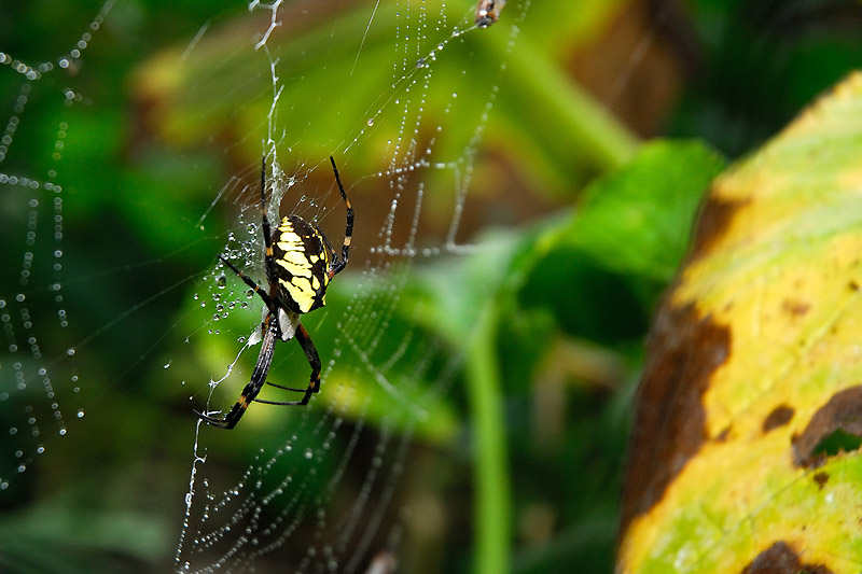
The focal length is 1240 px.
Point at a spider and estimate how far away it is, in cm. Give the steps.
Position in the image: (288, 296)
Edge pixels: (232, 428), (331, 156)
Apparent size = sqrt((331 - 232)^2 + (428 - 156)^2) = 289 px
True size: about 4.9 cm
Depth = focal length * true size / apparent size = 1240 * 4.9 / 289 = 21.0 cm
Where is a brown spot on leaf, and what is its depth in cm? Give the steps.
Position in the image: (670, 403)
Edge pixels: (621, 532), (696, 310)
Apparent size = sqrt((696 - 621)^2 + (532 - 310)^2) = 234 px
True size: about 3.4 cm
Depth = focal length * true size / apparent size = 1240 * 3.4 / 234 = 18.0 cm
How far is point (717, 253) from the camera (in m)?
0.193
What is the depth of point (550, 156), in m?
0.310
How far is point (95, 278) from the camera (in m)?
0.313
